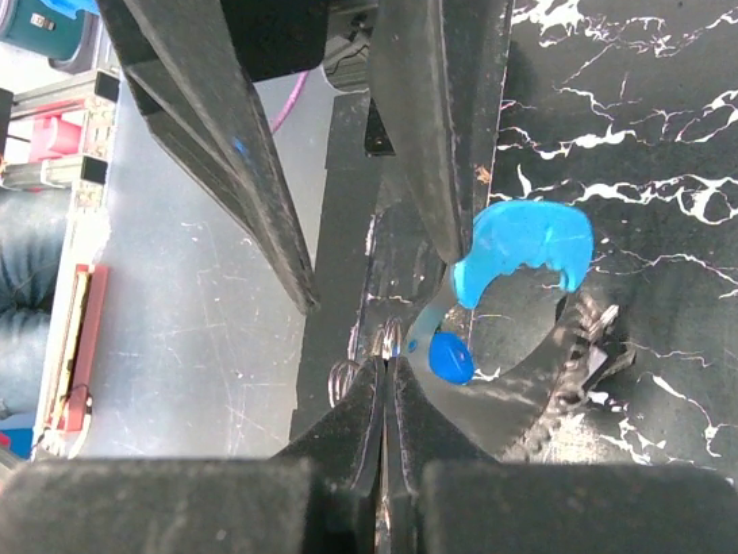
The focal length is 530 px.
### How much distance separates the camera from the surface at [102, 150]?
Roughly 27.9 in.

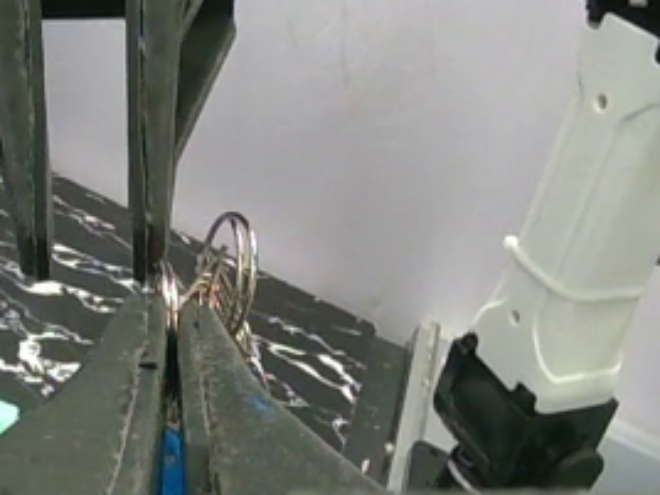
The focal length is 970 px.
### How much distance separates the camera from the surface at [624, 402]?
Roughly 34.2 in.

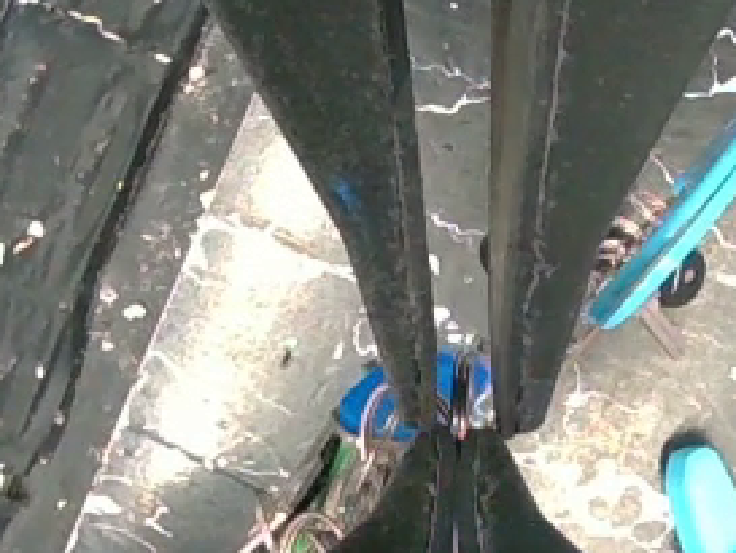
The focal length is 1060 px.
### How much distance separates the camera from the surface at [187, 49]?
Roughly 15.3 in.

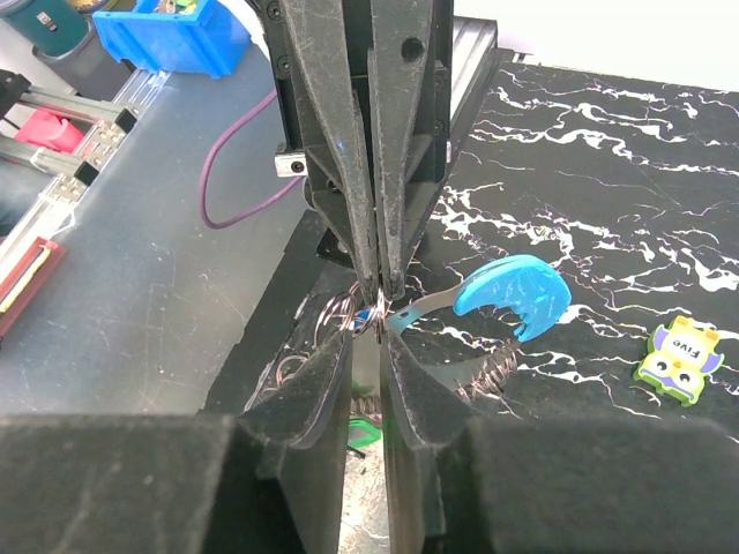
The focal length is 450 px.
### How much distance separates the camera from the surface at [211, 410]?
Roughly 19.7 in.

